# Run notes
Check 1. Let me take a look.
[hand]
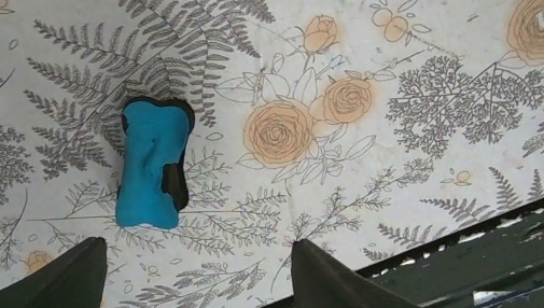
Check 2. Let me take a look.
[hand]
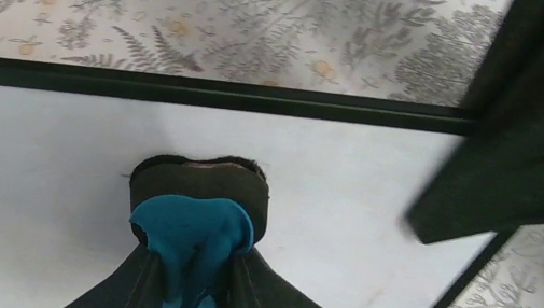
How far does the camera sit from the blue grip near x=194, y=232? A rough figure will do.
Roughly 4 inches.

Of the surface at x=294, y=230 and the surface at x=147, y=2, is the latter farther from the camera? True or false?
True.

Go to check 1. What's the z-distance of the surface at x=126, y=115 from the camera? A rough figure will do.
Roughly 9 inches.

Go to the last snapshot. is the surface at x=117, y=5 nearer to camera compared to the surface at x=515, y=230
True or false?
False.

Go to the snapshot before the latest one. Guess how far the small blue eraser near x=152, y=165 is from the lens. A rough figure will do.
The depth is 9 inches.

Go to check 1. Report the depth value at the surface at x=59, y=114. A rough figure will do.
9 inches, roughly.

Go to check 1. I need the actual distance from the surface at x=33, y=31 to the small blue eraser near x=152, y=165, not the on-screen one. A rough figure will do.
Just about 4 inches.

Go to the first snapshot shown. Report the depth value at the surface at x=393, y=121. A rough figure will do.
The surface at x=393, y=121 sits about 11 inches away.

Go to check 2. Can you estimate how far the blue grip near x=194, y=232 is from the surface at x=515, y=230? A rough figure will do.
Somewhere around 4 inches.

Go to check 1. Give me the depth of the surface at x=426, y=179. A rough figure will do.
I'd say 11 inches.

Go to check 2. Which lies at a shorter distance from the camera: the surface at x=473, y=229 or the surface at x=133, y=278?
Pretty sure it's the surface at x=133, y=278.

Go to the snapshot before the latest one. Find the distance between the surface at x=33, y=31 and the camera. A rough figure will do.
I'd say 9 inches.

